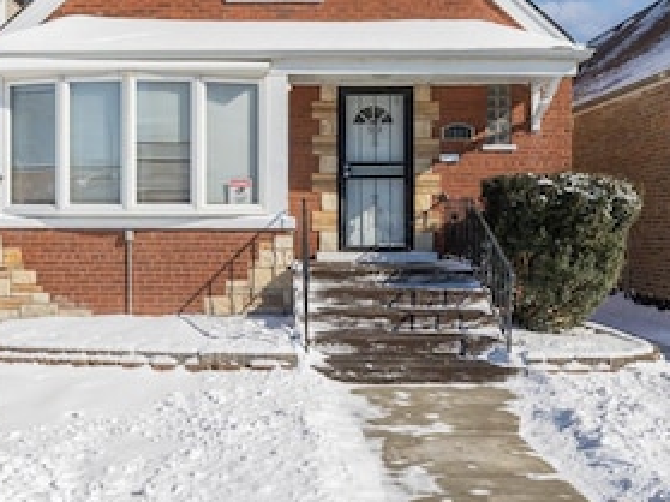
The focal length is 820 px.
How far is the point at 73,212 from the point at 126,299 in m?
1.34

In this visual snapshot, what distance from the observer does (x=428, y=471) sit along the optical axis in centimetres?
582

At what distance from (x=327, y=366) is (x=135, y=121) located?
14.0 ft

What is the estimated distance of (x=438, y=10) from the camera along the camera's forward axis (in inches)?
464

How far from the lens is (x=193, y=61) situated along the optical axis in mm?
10501

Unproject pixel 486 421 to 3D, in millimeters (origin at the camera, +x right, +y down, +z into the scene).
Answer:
(1291, 1468, 7234)

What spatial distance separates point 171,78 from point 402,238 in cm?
421

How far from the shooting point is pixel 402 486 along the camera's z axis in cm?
552

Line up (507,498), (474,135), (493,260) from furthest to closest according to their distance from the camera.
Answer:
(474,135)
(493,260)
(507,498)

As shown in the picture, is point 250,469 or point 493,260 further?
point 493,260

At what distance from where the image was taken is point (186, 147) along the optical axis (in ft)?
35.0

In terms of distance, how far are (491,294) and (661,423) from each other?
11.4ft

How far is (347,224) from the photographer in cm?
1234

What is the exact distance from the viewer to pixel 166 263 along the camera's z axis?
1070 centimetres

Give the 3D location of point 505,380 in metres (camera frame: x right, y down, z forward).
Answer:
(1.76, 1.35, 8.74)

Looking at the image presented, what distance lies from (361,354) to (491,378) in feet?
4.57

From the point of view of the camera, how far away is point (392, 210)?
1234 centimetres

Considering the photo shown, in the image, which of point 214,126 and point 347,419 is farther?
point 214,126

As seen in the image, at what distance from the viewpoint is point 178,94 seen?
10.6 meters

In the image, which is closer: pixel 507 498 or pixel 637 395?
pixel 507 498

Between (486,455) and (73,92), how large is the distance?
285 inches

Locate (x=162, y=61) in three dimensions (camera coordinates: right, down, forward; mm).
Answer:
(-2272, -2484, 10448)

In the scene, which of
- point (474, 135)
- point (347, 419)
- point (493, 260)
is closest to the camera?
point (347, 419)
